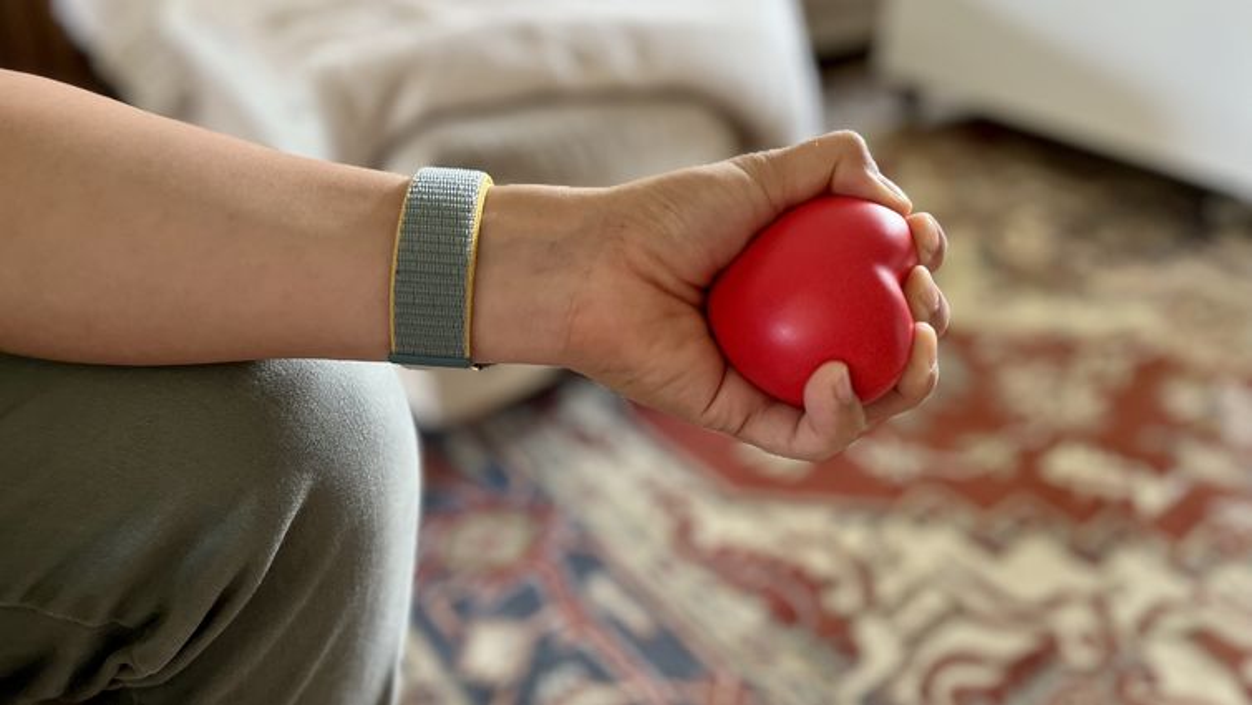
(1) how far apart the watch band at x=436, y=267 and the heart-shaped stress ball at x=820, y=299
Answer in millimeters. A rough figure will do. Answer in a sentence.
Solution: The watch band at x=436, y=267 and the heart-shaped stress ball at x=820, y=299 are 117mm apart.
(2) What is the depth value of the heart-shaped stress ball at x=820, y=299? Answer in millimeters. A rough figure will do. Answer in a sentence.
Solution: Measured from the camera, the heart-shaped stress ball at x=820, y=299 is 577mm away.
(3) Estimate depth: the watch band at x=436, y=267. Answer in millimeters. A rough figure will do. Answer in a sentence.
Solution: From the viewpoint of this photo, the watch band at x=436, y=267 is 554mm away.
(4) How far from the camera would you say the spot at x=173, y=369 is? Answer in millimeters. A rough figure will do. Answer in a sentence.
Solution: The spot at x=173, y=369 is at a depth of 546mm.
